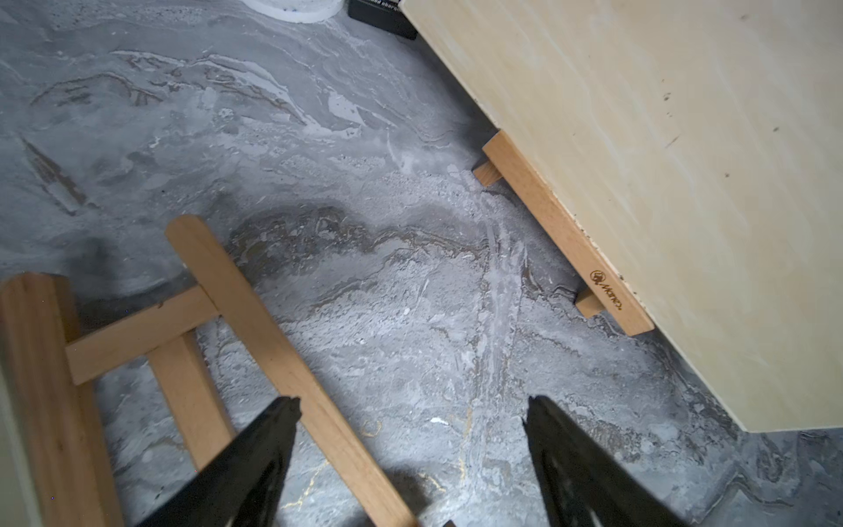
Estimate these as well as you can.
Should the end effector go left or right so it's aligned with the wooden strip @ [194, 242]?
left
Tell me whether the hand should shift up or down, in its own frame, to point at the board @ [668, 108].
up
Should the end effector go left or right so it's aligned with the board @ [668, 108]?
right
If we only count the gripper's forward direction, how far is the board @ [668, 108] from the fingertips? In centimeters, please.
14.5 cm
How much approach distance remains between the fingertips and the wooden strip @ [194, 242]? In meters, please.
0.086 m
